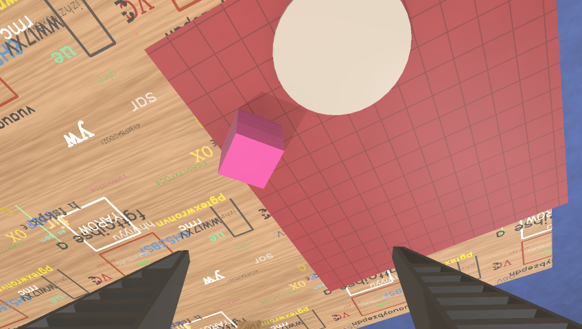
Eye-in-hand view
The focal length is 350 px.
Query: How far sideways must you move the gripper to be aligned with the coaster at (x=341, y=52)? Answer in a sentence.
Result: The arm's lateral step to align the jaws with the coaster at (x=341, y=52) is 1.4 inches right.
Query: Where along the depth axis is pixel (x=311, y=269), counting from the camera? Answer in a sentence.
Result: The depth of pixel (x=311, y=269) is 14.9 inches.
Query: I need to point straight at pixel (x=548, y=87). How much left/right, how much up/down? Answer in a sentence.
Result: To face pixel (x=548, y=87) head-on, the hand should translate 8.0 inches right and 0.8 inches up.
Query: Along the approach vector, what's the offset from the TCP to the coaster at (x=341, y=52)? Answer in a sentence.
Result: Along the gripper's pointing direction, the coaster at (x=341, y=52) lies ahead of the fingertips by 6.4 inches.
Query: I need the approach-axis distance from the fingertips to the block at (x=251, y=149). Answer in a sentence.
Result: Along the tool axis, the block at (x=251, y=149) sits beyond the tool tip by 5.4 inches.
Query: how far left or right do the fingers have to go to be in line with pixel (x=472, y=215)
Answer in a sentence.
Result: Measured sideways from the fingers, the position of pixel (x=472, y=215) is 7.2 inches right.
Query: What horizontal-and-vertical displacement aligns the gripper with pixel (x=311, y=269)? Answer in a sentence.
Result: Relative to where the gripper currently aims, pixel (x=311, y=269) lies 1.0 inches right and 7.1 inches down.
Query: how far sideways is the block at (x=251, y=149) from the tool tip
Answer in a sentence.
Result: The left-right offset of the block at (x=251, y=149) with respect to the end effector is 1.0 inches left.
